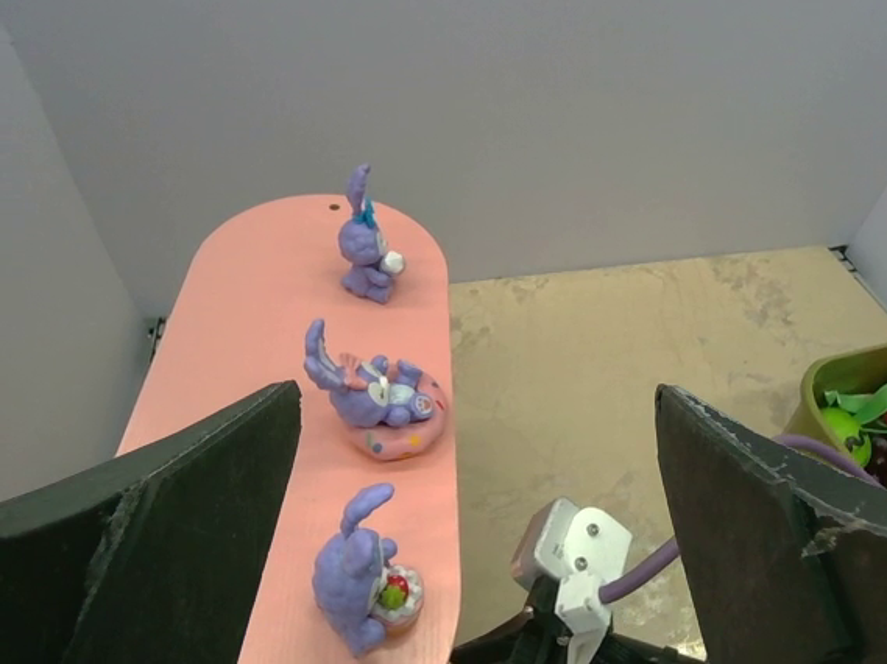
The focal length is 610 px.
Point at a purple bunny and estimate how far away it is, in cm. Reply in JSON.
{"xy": [376, 267], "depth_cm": 40.8}
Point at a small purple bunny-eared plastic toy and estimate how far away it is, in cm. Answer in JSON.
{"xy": [368, 399], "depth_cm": 31.2}
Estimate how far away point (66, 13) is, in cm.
58.2
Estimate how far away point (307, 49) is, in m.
0.659
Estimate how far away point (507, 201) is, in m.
0.870
